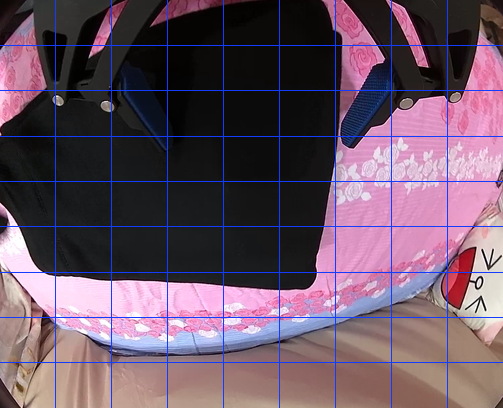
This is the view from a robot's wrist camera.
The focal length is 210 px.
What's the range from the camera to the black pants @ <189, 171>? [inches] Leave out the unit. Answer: 5
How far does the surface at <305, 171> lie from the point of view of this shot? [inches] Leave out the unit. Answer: 5
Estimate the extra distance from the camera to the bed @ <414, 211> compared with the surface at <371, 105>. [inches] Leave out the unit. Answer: 6
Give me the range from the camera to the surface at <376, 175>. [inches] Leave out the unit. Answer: 7
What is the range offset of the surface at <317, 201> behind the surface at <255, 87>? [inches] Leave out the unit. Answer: 2
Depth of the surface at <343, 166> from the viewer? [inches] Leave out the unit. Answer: 7
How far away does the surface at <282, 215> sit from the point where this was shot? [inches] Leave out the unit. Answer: 6
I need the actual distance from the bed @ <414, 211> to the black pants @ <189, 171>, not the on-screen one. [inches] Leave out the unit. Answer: 12
